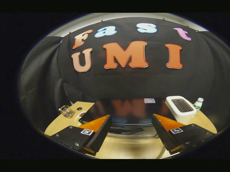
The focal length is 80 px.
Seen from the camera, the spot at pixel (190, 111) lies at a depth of 8.9 inches.
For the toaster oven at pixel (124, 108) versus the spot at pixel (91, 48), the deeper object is the spot at pixel (91, 48).
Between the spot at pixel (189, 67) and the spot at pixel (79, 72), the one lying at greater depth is the spot at pixel (79, 72).
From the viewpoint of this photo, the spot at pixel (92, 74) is 29.2 inches away.
